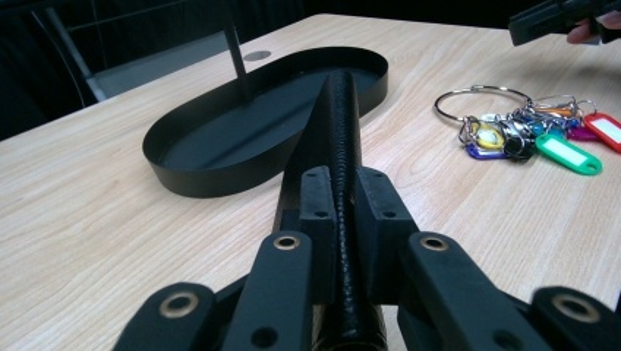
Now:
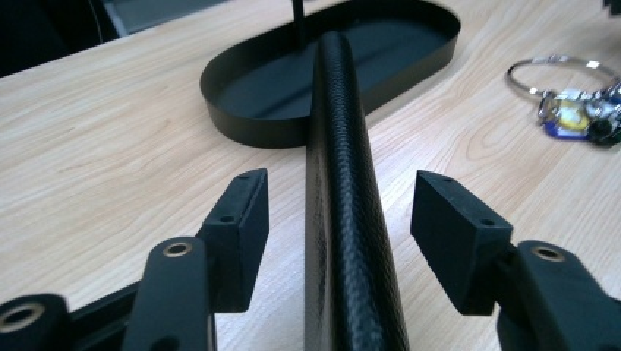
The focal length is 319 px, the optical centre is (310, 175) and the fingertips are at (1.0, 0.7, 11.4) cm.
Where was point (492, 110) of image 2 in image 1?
[421, 139]
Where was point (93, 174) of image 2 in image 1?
[34, 241]
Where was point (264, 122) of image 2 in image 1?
[208, 171]
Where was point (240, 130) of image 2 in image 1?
[183, 183]
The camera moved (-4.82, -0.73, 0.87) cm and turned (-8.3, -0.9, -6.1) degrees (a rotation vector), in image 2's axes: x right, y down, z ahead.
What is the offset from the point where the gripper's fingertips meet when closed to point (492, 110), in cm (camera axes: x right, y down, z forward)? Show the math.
In image 1: (421, 139)
Lens distortion: small
Corrected for the turn = (421, 139) rotated by (8.3, 0.9, 6.1) degrees = (435, 104)
Parallax in x = 435 - 492 = -57 px
Pixels from centre = 435 - 310 = 125 px
Depth = (focal length × move right - pixels from centre × move ahead) / parallax = (319 × (-4.82) - 125 × 0.87) / (-57) = (-1537.58 - 108.75) / (-57) = -1646.33 / (-57) = 28.9 cm
Right of the camera ≈ 16.6 cm
Down from the camera ≈ -6.0 cm
Offset = (right, down, depth) - fingertips = (16.6, -6.0, 28.9) - (1.0, 0.7, 11.4) = (15.6, -6.7, 17.5) cm
Is that point where the fingertips would close? no
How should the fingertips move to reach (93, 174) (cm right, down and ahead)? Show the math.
In image 1: (34, 241)
Lens distortion: small
Corrected for the turn = (34, 241) rotated by (8.3, 0.9, 6.1) degrees = (43, 165)
Parallax in x = 43 - 93 = -50 px
Pixels from centre = 43 - 310 = -267 px
Depth = (focal length × move right - pixels from centre × move ahead) / parallax = (319 × (-4.82) - (-267) × 0.87) / (-50) = (-1537.58 - (-232.29)) / (-50) = -1305.29 / (-50) = 26.1 cm
Right of the camera ≈ -18.0 cm
Down from the camera ≈ -0.1 cm
Offset = (right, down, depth) - fingertips = (-18.0, -0.1, 26.1) - (1.0, 0.7, 11.4) = (-19.0, -0.8, 14.7) cm
Is that point where the fingertips would close? no
